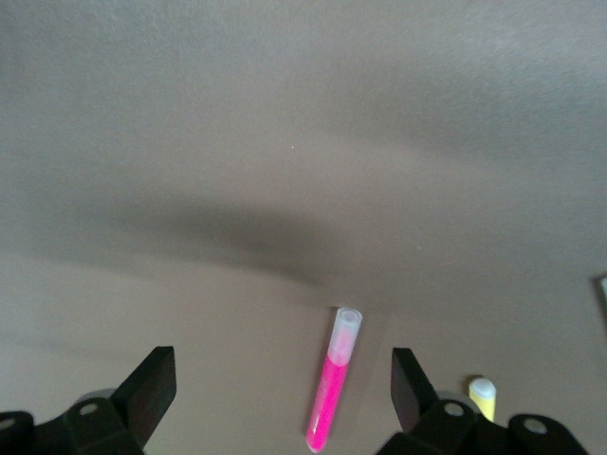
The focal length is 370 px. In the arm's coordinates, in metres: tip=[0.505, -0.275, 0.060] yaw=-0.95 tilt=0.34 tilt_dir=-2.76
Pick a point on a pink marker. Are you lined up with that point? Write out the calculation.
Pink marker: at (348, 319)
Spot straight below the gripper: (297, 294)
Error right in the image ≈ 0.031 m
Error up in the image ≈ -0.016 m
Image right, in the arm's axes = (cos(yaw), sin(yaw)) = (cos(-0.95), sin(-0.95)) = (0.582, -0.813)
Image up, in the arm's axes = (-sin(yaw), cos(yaw)) = (0.813, 0.582)
Move = error right × image right + error up × image up = 0.031 × (0.582, -0.813) + (-0.016) × (0.813, 0.582) = (0.005, -0.035) m
Goal = tip + move = (0.505, -0.275) + (0.005, -0.035) = (0.510, -0.310) m
Length of the move = √(0.005² + (-0.035)²) = 0.035 m
Lined up (within 0.02 m)? 0.035 ≥ 0.02, so no
